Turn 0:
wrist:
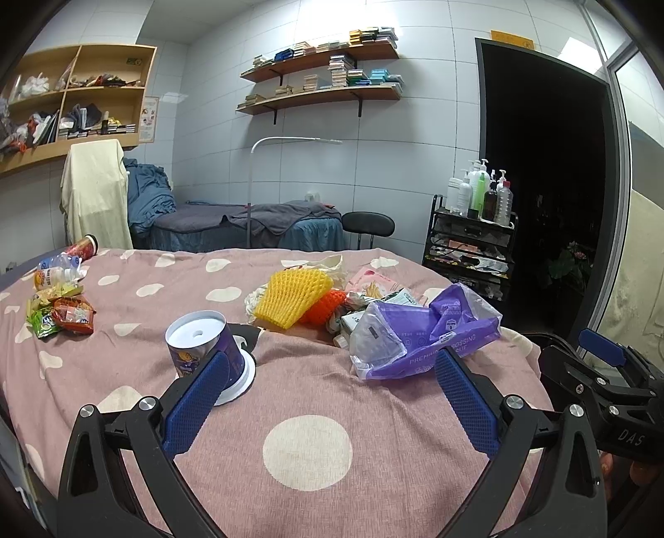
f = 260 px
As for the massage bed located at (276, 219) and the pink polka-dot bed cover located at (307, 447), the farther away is the massage bed.
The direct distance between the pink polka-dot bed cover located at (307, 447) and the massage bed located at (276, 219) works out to 102.4 centimetres.
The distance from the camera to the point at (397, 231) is 149.4 centimetres.
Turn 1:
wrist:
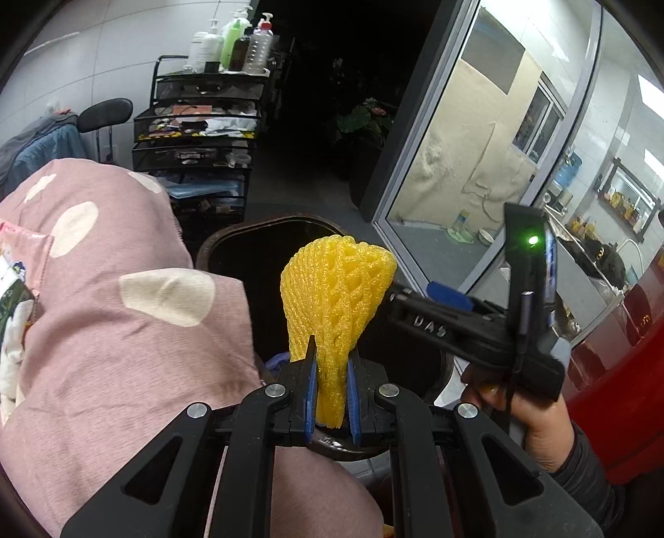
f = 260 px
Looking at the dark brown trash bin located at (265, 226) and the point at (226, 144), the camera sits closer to the dark brown trash bin located at (265, 226).
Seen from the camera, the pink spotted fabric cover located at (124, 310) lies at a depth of 11.4 centimetres.
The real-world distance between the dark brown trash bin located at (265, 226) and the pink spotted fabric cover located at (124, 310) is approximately 24.0 centimetres.
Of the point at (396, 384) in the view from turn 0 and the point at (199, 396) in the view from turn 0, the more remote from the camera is the point at (396, 384) in the view from turn 0.
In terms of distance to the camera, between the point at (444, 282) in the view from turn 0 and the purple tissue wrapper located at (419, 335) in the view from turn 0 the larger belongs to the point at (444, 282) in the view from turn 0.
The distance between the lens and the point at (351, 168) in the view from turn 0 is 150.4 centimetres.
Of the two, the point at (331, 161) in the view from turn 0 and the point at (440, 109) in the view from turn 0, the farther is the point at (331, 161) in the view from turn 0.
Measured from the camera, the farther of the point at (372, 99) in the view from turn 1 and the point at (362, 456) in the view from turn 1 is the point at (372, 99) in the view from turn 1.
